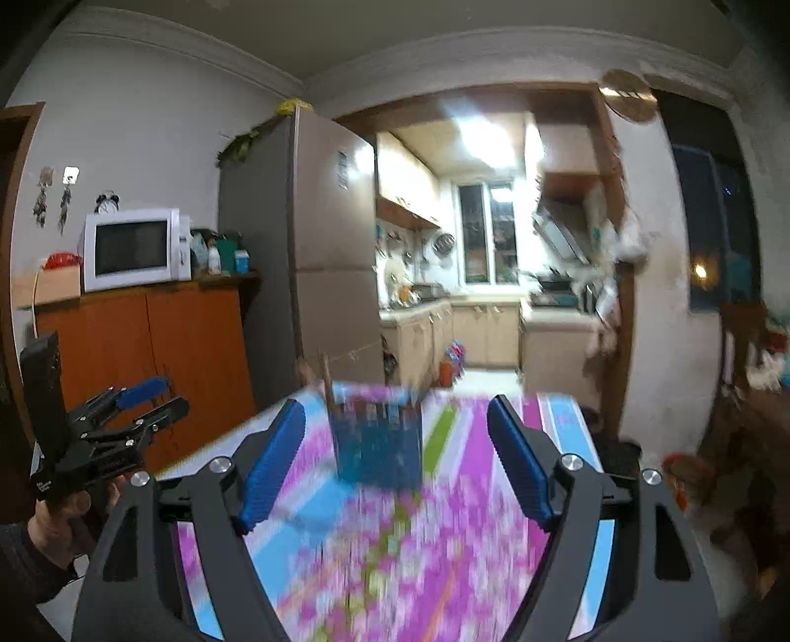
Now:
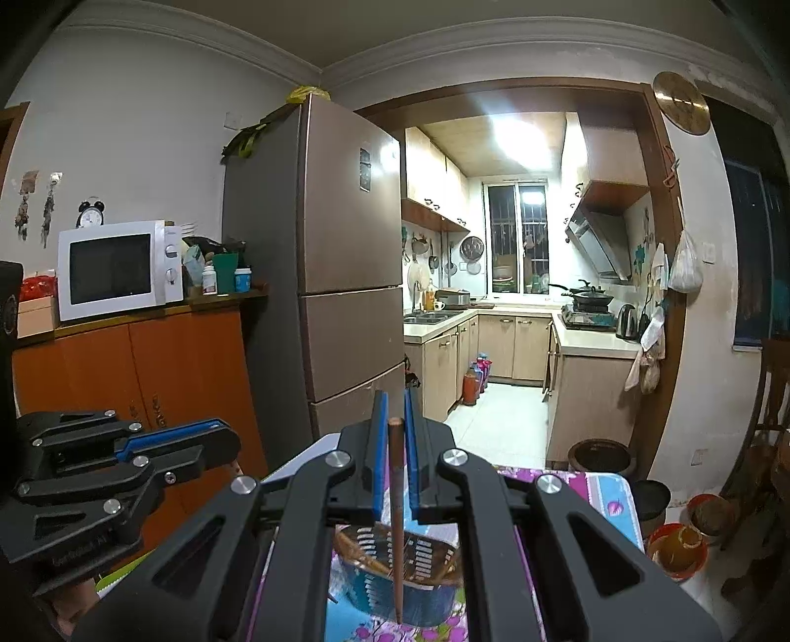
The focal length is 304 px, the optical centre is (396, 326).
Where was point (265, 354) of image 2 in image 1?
[259, 329]
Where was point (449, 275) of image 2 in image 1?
[423, 270]
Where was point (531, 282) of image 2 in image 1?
[502, 274]
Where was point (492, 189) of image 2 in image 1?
[461, 188]
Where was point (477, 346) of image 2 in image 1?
[452, 335]
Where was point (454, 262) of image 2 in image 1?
[427, 258]
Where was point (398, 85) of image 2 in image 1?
[372, 95]
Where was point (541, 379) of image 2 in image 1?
[514, 362]
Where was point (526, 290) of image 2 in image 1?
[497, 281]
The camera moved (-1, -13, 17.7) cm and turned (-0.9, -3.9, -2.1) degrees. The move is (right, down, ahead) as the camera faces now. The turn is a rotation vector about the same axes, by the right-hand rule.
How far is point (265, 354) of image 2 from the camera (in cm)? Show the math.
In image 1: (259, 329)
Lens distortion: too large to triangulate
Estimated depth ≈ 104.5 cm
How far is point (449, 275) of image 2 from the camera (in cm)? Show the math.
In image 1: (423, 270)
Lens distortion: small
Without the rotation = (423, 270) rotated by (0.9, 3.9, 2.1) degrees = (446, 266)
Shift in y = 266 - 275 = -9 px, too small to triangulate
Estimated depth ≈ 350.9 cm
